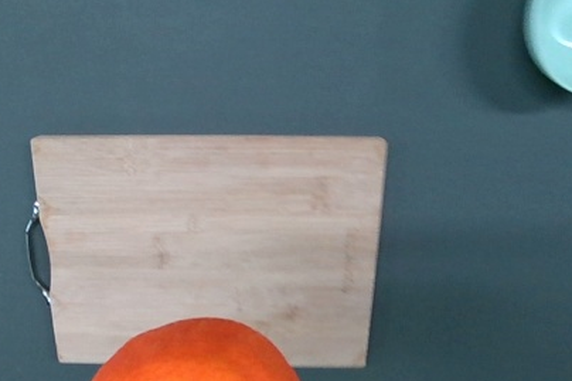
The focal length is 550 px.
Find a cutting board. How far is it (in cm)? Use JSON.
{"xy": [248, 228], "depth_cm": 53.4}
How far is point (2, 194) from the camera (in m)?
0.540
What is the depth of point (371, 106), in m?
0.504
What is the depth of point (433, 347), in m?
0.588
